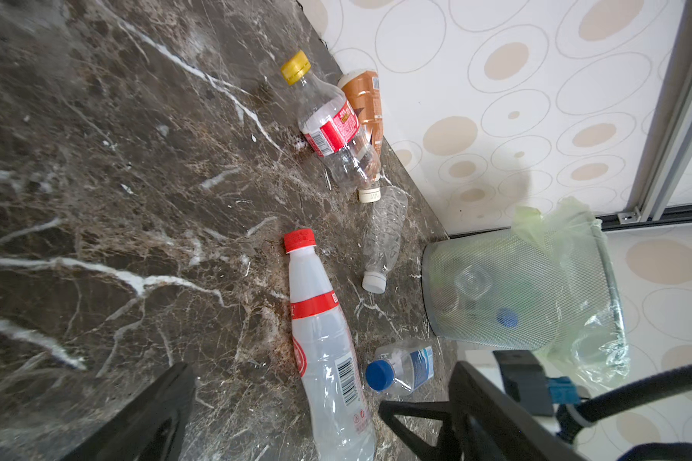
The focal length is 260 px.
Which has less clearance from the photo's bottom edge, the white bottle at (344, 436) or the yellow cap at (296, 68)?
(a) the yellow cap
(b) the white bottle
b
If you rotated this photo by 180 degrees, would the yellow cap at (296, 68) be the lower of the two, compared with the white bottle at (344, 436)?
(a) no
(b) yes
b
